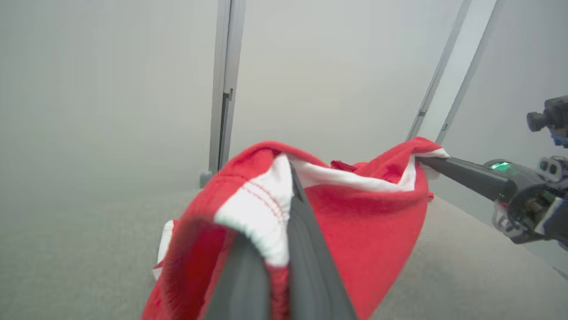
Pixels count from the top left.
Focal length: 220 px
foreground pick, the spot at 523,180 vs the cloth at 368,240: cloth at 368,240
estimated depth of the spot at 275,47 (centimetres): 63
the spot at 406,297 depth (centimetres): 26
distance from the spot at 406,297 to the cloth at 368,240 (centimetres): 19
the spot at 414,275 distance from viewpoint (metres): 0.29
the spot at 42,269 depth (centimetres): 22
